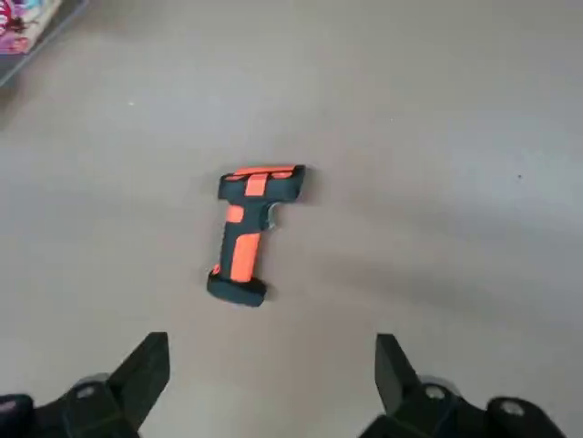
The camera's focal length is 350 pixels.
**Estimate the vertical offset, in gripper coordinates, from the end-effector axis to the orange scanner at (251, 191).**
up 56mm

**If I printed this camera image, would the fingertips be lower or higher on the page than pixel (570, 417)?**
higher

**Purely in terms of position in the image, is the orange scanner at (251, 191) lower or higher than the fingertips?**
higher

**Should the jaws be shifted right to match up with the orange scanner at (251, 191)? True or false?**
false

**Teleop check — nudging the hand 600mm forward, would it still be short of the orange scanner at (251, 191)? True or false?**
false

